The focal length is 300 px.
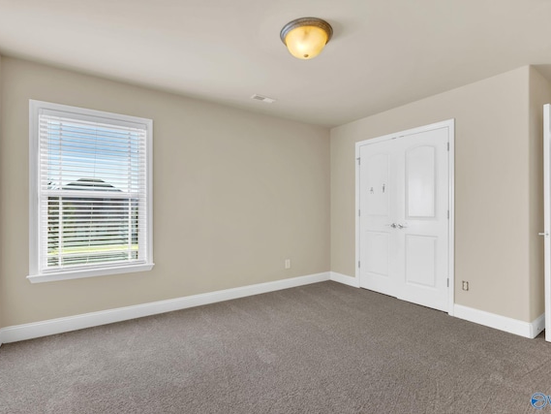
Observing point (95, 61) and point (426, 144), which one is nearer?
point (95, 61)

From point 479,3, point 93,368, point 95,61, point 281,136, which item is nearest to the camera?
point 479,3

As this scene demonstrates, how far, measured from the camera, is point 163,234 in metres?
3.46

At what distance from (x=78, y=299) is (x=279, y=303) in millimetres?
2159

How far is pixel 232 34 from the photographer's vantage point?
2.30 m

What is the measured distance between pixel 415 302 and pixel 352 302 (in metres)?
0.79

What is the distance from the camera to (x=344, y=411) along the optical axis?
69.7 inches

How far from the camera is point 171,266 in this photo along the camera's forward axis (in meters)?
3.52

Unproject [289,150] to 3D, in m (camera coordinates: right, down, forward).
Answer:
(0.21, -0.85, 4.53)

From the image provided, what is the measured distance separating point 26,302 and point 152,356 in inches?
53.4

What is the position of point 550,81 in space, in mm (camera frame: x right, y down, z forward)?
(2891, -1312, 3099)

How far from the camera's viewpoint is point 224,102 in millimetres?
3772

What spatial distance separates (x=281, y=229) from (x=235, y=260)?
2.79ft

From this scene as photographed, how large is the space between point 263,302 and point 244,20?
306cm

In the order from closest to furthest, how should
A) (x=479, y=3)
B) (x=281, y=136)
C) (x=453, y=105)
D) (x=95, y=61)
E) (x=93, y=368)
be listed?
(x=479, y=3) < (x=93, y=368) < (x=95, y=61) < (x=453, y=105) < (x=281, y=136)

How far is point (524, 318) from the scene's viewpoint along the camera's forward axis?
9.07 feet

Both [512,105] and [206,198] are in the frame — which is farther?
[206,198]

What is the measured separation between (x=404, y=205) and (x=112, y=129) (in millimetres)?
3545

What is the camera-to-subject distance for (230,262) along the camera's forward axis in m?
3.97

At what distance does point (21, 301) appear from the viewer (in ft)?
9.04

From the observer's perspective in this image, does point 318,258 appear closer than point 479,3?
No

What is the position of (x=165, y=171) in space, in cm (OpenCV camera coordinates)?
(-127, -41, 347)

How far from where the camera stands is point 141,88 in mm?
3333
